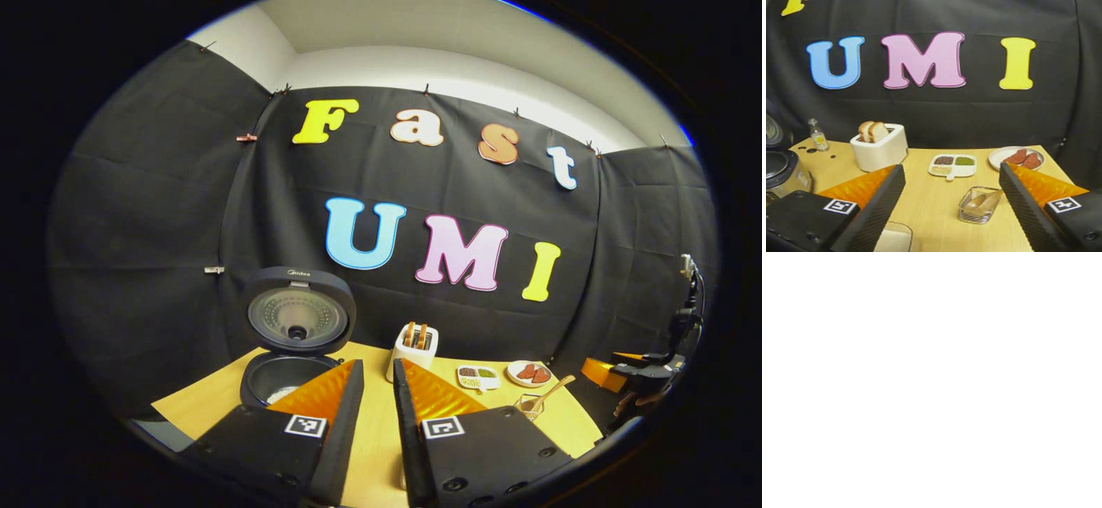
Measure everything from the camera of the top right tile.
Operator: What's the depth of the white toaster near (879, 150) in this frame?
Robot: 53.0 centimetres
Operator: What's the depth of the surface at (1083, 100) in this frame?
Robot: 63.7 centimetres
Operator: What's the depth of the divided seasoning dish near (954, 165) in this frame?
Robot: 61.2 centimetres
